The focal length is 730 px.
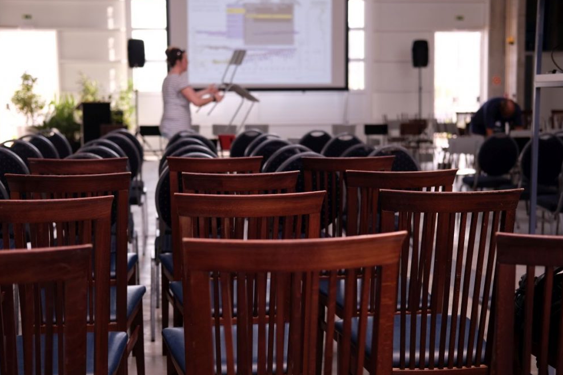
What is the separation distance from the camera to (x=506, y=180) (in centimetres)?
695

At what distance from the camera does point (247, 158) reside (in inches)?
132

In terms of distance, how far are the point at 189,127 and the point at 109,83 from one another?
8.80 m

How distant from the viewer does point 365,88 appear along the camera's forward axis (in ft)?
53.0

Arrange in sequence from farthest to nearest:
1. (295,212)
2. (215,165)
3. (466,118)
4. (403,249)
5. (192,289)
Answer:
(466,118) → (215,165) → (403,249) → (295,212) → (192,289)

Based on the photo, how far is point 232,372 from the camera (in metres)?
1.41

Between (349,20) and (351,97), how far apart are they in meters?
1.68

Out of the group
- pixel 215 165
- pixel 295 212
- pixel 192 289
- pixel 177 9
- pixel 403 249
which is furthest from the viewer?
pixel 177 9

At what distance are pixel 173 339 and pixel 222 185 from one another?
0.55 m

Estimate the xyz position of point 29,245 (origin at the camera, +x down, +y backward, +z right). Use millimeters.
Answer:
(327, -4128, -1431)

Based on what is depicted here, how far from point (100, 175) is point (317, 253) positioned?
143 centimetres

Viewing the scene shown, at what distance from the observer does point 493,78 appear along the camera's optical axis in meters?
16.6

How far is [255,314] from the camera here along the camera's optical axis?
2.50 meters

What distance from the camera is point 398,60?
1618 cm

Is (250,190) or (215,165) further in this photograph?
(215,165)

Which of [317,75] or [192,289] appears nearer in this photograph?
[192,289]

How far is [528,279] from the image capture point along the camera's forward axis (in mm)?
1383

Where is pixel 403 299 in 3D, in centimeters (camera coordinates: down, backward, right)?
(32, -209, 35)

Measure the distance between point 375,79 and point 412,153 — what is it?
3.35m

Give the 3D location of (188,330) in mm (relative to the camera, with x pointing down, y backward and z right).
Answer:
(283, -1434, -183)

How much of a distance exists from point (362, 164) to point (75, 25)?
13.1 m

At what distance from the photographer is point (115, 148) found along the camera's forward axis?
494cm

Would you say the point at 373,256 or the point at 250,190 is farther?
the point at 250,190
